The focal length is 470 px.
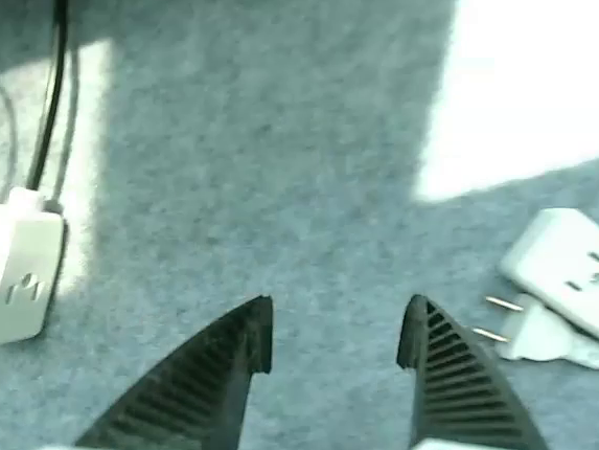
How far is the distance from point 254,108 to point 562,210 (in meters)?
0.13

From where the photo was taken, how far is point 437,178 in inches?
7.56

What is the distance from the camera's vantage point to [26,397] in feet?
0.67

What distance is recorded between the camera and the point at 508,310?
190 mm

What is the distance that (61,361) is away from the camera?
0.20m

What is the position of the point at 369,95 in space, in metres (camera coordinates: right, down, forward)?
(0.029, -0.053, 0.193)

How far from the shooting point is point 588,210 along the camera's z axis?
0.19 m

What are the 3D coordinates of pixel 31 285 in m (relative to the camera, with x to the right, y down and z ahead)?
(-0.110, 0.025, 0.196)

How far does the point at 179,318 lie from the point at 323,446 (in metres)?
0.08

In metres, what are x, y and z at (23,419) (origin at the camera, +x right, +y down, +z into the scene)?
(-0.119, 0.084, 0.206)

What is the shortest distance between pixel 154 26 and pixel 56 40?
0.04 metres

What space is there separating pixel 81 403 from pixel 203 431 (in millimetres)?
147

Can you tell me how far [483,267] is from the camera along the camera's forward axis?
0.19 m

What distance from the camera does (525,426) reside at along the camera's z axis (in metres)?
0.08

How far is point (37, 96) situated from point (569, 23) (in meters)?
0.22

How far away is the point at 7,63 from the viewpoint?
0.663ft

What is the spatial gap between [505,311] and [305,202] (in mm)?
92

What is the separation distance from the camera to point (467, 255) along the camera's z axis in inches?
7.58
